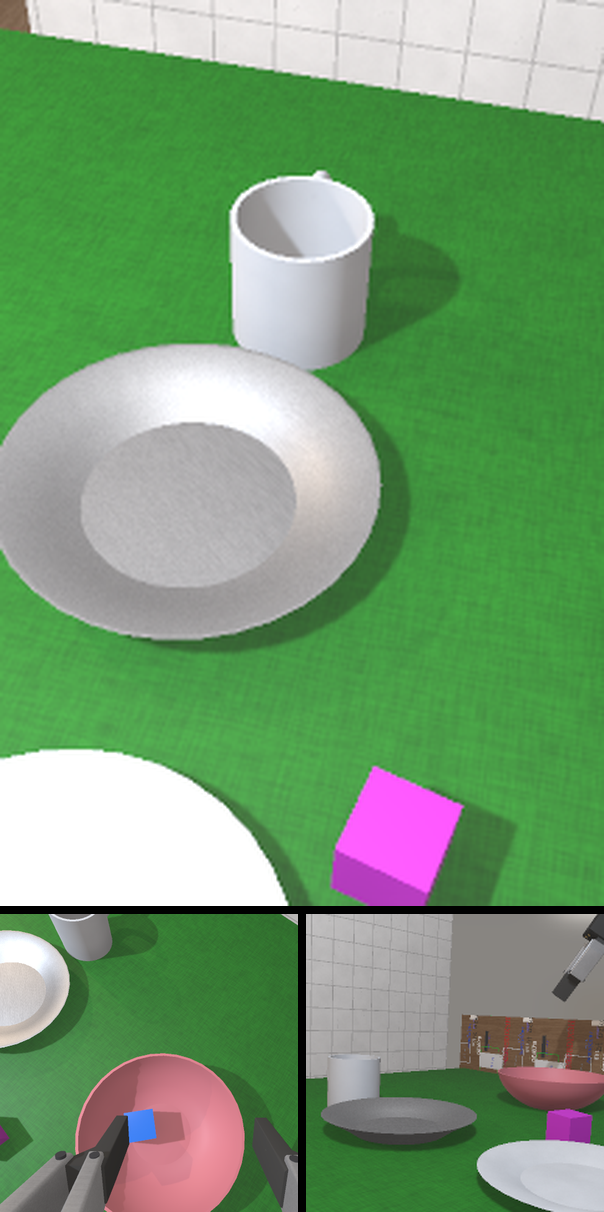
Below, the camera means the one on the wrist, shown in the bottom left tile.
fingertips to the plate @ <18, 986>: Left 24.9 cm, up 9.3 cm, forward 23.7 cm
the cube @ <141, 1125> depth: 28.6 cm
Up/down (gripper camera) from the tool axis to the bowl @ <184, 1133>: Down
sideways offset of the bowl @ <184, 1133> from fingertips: Left 0.3 cm
